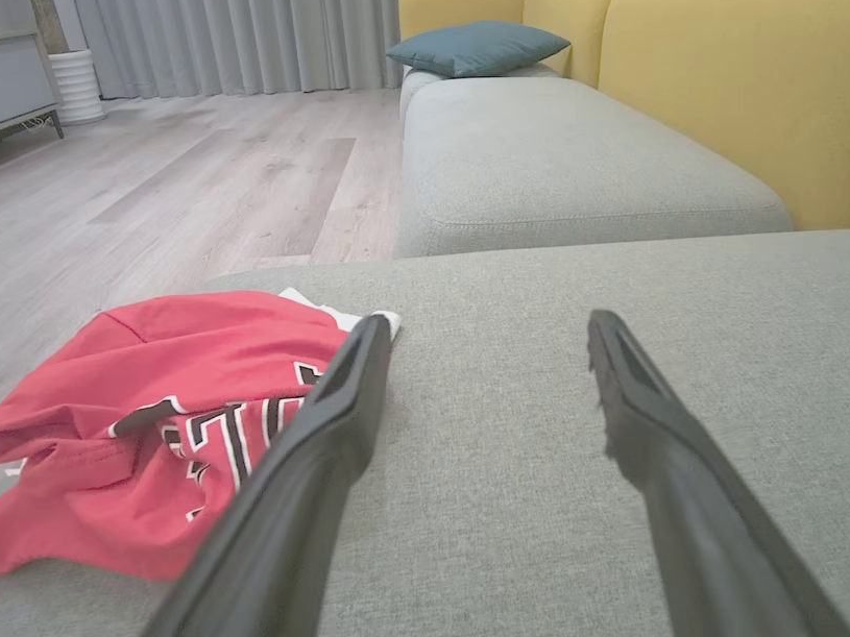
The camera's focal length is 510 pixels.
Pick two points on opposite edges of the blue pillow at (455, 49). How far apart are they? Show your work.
True span ~ 63.6 cm
Edge pixels: (388, 52), (566, 45)
Span in pixels = sqrt((566 - 388)**2 + (52 - 45)**2) = 178 px
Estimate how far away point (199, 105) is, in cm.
313.2
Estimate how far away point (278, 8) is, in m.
3.274
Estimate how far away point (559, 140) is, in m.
0.861
